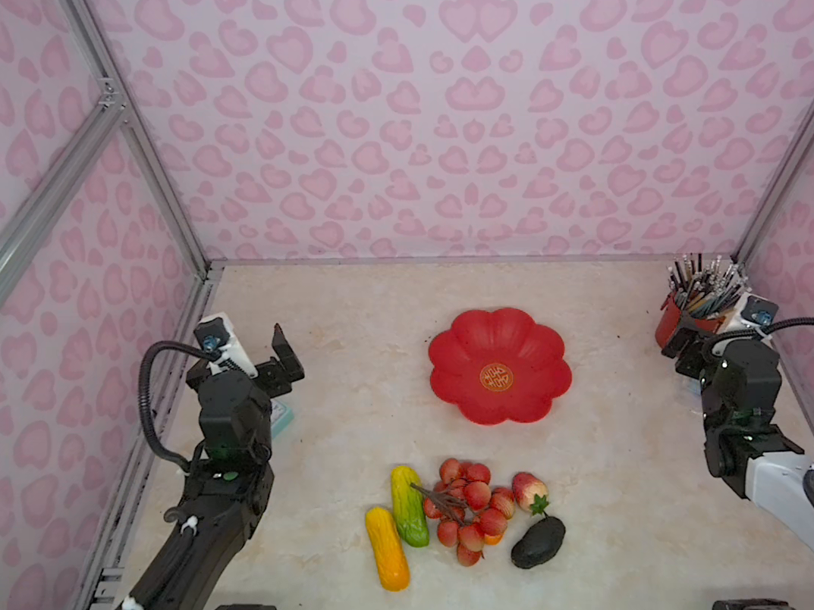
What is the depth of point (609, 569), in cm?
83.1
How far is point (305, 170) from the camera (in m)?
1.095
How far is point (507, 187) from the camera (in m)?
1.131
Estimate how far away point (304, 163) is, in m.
1.084
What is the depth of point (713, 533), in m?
0.869
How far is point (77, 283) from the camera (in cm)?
88.1
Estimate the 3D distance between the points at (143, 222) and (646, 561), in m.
1.042
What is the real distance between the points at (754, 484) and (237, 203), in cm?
101.2
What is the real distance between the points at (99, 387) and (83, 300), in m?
0.146
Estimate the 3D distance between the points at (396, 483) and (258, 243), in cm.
64.0
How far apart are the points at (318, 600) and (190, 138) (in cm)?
81.3
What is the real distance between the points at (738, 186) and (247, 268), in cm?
102.9
